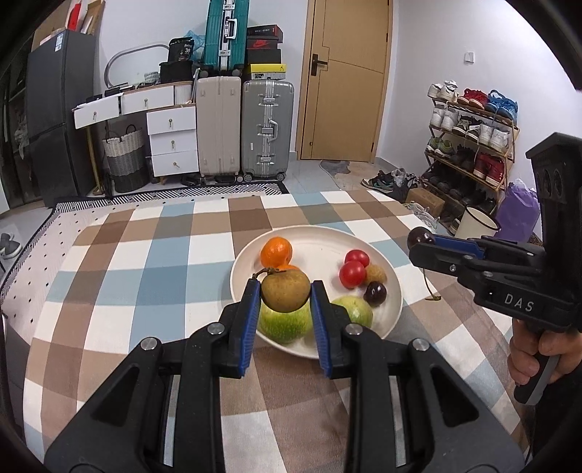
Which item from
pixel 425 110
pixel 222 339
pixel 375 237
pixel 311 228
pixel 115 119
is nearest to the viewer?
pixel 222 339

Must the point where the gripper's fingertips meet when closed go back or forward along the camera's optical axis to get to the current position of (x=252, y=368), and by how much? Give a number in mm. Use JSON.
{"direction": "forward", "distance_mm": 43}

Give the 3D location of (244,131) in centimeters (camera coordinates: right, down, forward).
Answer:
(-26.5, -64.4, 138.5)

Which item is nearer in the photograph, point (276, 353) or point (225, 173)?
point (276, 353)

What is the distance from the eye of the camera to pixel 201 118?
1.255m

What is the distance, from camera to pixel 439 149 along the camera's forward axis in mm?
1214

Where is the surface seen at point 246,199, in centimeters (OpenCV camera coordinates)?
(-7.3, -5.6, 42.8)

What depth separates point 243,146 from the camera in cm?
144.5

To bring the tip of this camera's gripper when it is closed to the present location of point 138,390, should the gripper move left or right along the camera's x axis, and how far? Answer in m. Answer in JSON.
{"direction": "left", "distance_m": 0.043}

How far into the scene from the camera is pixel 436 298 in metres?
0.246

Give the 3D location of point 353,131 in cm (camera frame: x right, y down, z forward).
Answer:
(70.5, -99.4, 207.6)

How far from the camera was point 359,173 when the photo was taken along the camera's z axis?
1.956 metres

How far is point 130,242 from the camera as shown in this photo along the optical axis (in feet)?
0.965

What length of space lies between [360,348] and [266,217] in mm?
326

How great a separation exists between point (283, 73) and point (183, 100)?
2.345 ft

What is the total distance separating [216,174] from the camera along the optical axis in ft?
4.965

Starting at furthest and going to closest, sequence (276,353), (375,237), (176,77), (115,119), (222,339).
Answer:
1. (115,119)
2. (176,77)
3. (375,237)
4. (276,353)
5. (222,339)

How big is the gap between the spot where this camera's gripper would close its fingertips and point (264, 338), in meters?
0.074

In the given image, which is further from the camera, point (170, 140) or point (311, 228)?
point (170, 140)

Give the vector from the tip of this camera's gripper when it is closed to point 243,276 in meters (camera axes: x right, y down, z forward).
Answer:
(-0.047, 0.021, 0.119)

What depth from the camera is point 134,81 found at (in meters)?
1.204

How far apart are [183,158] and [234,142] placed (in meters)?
0.378

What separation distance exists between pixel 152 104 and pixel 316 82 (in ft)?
4.575

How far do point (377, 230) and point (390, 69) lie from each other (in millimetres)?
2316

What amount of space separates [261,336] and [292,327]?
0.029 metres

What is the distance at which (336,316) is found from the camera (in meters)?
0.088
